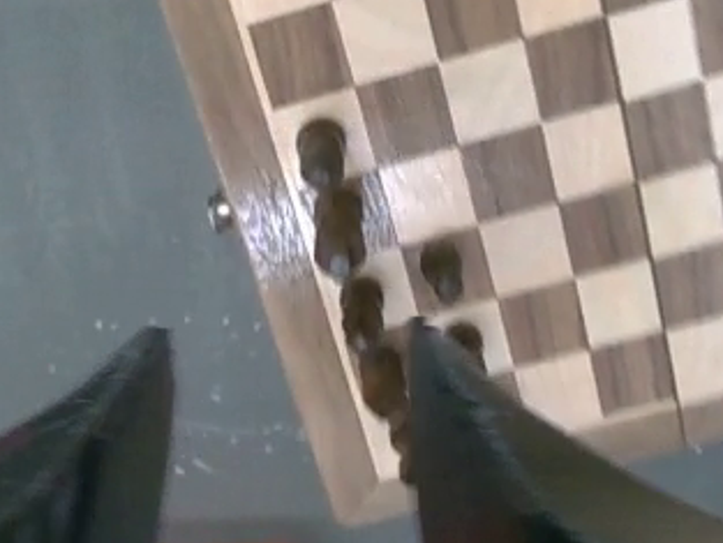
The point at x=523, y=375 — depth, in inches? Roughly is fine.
14
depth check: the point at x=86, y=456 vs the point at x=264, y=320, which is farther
point at x=264, y=320
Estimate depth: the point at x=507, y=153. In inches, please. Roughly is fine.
13
